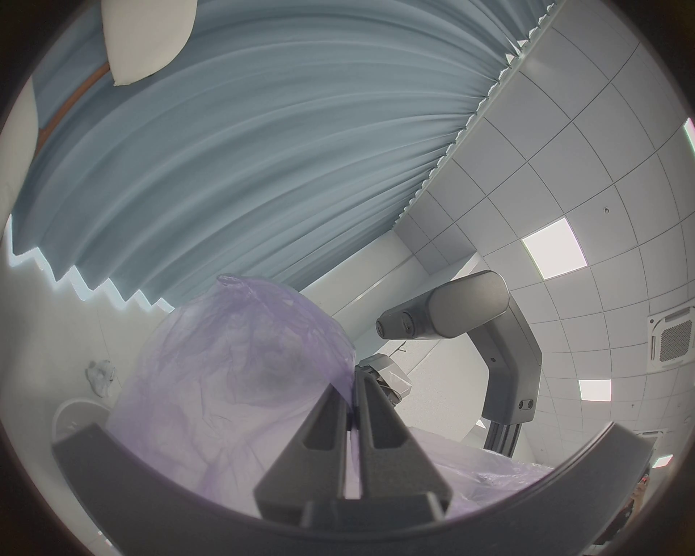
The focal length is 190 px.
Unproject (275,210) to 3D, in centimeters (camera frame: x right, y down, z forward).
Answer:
(-37.4, -35.5, 90.6)

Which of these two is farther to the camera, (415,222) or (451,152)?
(415,222)

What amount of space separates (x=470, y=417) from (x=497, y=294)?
13.049ft

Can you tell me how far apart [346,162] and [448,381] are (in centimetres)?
325.0

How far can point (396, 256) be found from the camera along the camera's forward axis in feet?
9.85

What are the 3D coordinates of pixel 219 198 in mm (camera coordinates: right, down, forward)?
(-526, -332, 639)

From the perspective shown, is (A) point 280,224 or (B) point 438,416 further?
(B) point 438,416

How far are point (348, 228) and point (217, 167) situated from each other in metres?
1.40

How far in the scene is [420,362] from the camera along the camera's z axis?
8.425 feet

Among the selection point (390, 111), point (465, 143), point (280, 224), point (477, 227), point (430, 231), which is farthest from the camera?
point (430, 231)

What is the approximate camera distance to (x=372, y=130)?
2.576ft

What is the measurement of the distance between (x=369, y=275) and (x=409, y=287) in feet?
2.25

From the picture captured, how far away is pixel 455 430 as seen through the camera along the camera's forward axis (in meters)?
2.42

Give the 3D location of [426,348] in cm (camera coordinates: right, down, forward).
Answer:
(119.2, 104.5, 260.8)

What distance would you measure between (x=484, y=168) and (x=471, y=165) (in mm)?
137

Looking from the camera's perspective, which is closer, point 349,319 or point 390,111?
point 390,111

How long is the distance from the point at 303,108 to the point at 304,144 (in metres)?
0.14

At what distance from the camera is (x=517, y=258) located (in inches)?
59.76

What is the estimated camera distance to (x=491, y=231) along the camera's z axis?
64.69 inches

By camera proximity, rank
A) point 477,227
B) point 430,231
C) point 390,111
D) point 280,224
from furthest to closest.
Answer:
point 430,231
point 477,227
point 280,224
point 390,111

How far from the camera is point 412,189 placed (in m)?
1.92

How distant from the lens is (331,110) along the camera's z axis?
0.57 metres

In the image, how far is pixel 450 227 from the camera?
2079mm
